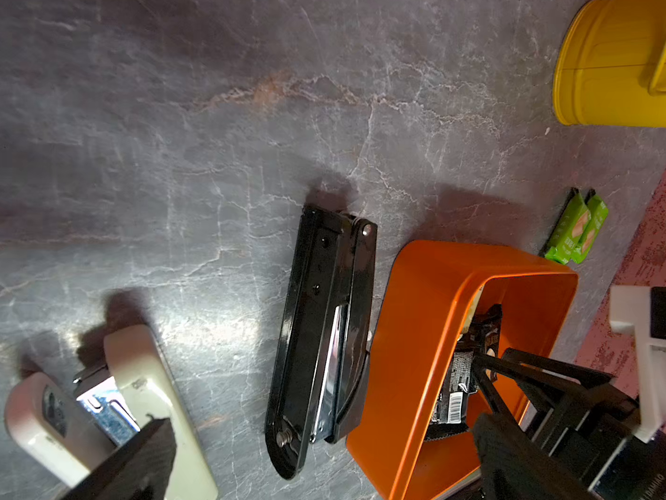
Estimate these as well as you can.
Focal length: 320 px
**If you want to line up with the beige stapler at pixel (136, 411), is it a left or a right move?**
Left

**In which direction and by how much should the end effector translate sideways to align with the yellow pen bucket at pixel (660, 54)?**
Right: 22.3 centimeters

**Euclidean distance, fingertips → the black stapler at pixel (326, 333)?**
8.0 centimeters

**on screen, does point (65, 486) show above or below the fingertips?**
Below

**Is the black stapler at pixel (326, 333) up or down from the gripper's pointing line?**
Down

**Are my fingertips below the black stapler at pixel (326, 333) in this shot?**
Yes

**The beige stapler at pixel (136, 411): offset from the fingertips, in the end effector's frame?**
Left: 7.5 centimeters, then down: 2.1 centimeters, then forward: 2.3 centimeters

